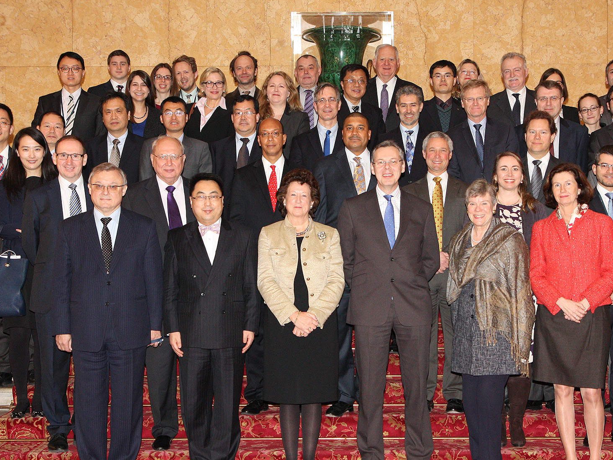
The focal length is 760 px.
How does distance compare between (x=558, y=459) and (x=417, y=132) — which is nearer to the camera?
(x=558, y=459)

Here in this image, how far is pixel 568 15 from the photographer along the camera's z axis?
28.9 feet

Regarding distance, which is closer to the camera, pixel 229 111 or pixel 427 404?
pixel 427 404

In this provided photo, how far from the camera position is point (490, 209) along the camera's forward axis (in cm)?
427

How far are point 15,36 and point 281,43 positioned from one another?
9.99 ft

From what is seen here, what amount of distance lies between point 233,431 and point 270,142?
197cm

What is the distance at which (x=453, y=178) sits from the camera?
15.9 ft

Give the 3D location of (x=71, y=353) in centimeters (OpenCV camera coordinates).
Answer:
(-137, 72, 450)

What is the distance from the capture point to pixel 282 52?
9.03 metres

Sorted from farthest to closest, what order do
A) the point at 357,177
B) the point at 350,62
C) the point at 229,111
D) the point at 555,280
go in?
the point at 350,62, the point at 229,111, the point at 357,177, the point at 555,280

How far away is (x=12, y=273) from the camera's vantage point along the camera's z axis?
4.80 m

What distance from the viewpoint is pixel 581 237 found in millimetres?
4202

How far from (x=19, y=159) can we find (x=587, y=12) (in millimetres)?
6630

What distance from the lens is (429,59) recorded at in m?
8.96

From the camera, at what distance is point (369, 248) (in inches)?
172

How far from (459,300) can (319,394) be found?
96 centimetres

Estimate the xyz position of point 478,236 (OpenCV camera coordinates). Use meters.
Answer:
(0.98, 0.03, 4.32)

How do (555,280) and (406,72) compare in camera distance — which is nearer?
(555,280)

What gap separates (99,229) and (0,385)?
5.80 ft

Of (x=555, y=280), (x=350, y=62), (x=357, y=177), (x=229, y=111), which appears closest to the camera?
(x=555, y=280)

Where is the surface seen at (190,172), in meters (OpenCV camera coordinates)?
(-0.83, -0.41, 5.54)

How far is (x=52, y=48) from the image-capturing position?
8.97m

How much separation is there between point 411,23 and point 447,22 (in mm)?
420
